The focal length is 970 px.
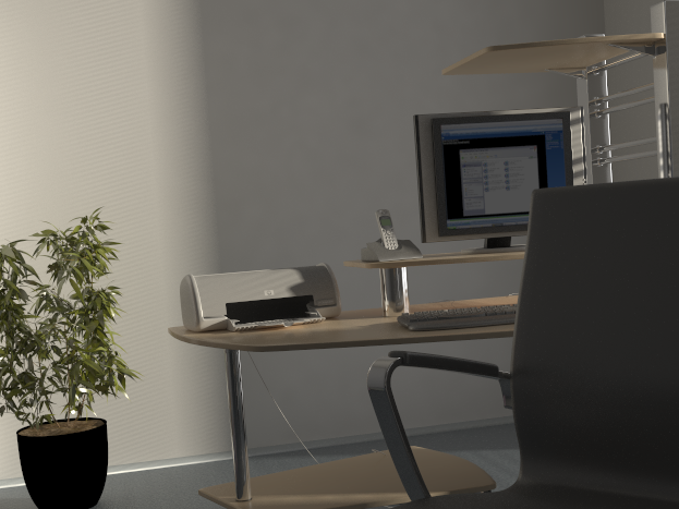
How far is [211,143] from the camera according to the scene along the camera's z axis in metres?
4.28

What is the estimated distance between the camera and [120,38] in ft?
13.7

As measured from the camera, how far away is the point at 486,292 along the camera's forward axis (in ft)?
15.0

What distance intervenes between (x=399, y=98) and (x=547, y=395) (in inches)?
114

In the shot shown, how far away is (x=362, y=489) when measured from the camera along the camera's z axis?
2.61 metres

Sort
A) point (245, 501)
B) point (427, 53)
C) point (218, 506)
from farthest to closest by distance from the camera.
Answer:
1. point (427, 53)
2. point (218, 506)
3. point (245, 501)

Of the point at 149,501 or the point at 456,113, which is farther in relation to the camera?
the point at 149,501

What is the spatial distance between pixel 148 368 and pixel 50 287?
1.78 feet

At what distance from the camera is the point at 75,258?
3626mm

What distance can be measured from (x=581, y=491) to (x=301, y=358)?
9.00 feet

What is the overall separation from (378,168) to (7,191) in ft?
5.30

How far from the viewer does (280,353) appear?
4360mm

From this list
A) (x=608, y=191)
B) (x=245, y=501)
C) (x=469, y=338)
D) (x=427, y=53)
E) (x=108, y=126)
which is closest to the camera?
(x=608, y=191)

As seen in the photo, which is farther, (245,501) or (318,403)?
(318,403)

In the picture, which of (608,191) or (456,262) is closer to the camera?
(608,191)

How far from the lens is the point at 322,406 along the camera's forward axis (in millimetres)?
4406

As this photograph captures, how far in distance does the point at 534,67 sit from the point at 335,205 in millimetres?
1536

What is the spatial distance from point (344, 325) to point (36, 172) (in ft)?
6.74

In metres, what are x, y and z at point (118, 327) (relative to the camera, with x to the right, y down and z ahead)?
(-0.96, 0.32, 4.20)

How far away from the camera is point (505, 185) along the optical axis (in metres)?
2.86

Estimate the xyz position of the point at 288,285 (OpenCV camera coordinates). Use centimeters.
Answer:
(-15, 9, 278)

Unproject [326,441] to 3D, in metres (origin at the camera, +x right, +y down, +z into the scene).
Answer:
(-0.06, 0.86, 4.39)

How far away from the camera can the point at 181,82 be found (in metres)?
4.24
